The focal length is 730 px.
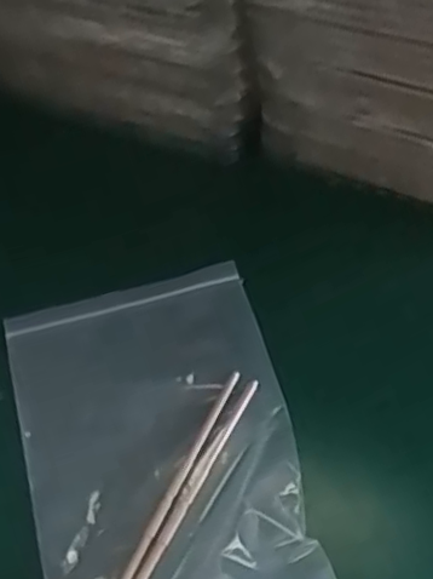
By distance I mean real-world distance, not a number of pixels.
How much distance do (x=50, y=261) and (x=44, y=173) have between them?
12.2 centimetres

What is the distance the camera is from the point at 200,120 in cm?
67.5

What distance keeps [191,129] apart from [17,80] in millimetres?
167

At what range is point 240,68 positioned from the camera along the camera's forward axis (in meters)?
0.60

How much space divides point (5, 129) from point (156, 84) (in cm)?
21.1

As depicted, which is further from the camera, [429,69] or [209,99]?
[209,99]

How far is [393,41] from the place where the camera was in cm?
52.6

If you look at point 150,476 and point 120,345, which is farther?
point 120,345

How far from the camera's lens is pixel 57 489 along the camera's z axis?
554 millimetres

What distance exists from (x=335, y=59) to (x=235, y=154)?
160 millimetres

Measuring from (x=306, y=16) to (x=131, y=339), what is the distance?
0.29m

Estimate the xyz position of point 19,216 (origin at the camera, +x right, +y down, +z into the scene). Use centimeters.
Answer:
(-22.3, -8.2, 87.1)

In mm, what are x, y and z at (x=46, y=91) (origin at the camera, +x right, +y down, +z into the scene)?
(-156, -182, 713)

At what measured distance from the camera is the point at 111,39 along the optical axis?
2.025ft

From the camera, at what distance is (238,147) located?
68.5 cm

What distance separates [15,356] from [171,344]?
125 mm

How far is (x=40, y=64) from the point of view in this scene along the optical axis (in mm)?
678

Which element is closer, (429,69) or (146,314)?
(429,69)

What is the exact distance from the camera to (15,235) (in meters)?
0.89

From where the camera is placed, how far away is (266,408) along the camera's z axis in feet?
1.86

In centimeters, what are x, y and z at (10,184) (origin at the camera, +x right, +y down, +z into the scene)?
(-22.6, -11.4, 84.7)
